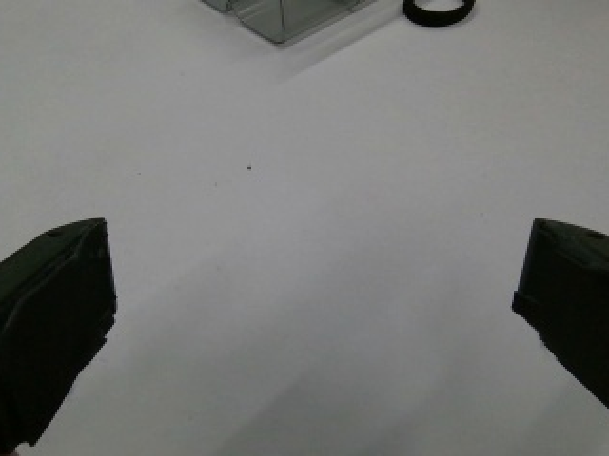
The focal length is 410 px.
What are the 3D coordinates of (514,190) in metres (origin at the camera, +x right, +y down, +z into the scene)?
(0.087, -0.015, 0.175)

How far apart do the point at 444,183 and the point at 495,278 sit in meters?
0.05

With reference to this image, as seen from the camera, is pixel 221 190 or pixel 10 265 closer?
pixel 10 265

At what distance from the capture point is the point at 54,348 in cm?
6.8

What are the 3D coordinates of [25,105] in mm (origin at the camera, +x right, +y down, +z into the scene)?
(-165, -73, 234)

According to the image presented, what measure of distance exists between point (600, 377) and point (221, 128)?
0.599ft

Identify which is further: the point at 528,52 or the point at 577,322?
the point at 528,52

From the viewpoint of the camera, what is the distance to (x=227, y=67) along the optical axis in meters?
0.24

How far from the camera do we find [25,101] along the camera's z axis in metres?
0.24

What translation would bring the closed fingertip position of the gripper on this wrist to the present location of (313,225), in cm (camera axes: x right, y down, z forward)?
(-0.2, -0.8, 5.7)

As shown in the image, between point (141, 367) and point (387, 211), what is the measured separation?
0.362 feet

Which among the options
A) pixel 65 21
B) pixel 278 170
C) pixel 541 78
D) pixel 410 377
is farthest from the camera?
pixel 65 21

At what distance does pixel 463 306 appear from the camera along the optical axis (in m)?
0.15

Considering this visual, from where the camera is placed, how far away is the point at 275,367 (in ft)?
0.45

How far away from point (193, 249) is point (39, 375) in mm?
103

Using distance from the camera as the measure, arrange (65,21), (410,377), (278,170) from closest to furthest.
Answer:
(410,377) < (278,170) < (65,21)

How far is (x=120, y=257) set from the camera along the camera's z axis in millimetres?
166

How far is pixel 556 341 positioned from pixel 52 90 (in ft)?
0.92

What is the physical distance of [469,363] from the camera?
134 mm

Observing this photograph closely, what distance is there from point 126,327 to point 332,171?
0.351 feet

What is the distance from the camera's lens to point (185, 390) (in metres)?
0.13

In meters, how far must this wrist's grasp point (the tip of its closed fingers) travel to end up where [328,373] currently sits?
0.05

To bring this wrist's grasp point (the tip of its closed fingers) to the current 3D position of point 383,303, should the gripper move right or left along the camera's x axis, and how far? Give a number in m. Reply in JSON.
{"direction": "right", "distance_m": 0.023}

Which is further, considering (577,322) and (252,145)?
(252,145)

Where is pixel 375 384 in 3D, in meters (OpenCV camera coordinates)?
(0.022, 0.050, 0.131)

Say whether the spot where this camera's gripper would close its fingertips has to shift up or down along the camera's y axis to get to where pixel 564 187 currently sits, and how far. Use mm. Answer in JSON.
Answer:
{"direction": "up", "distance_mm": 23}

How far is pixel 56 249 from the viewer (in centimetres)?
7.3
